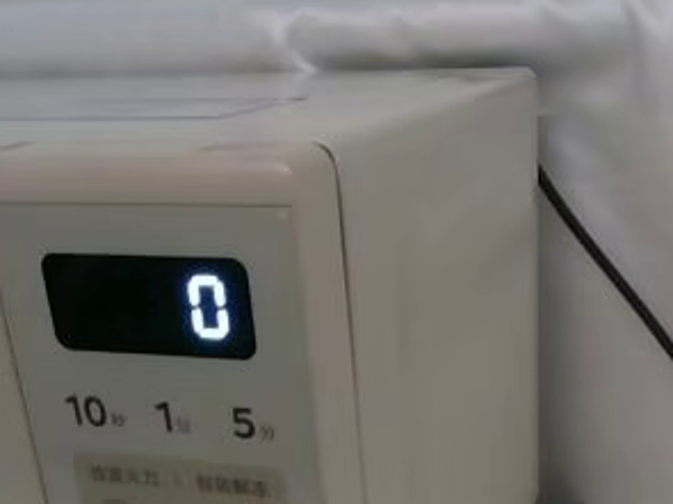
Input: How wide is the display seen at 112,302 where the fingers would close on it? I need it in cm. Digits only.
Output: 2.2
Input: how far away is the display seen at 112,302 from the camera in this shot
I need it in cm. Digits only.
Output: 20.7
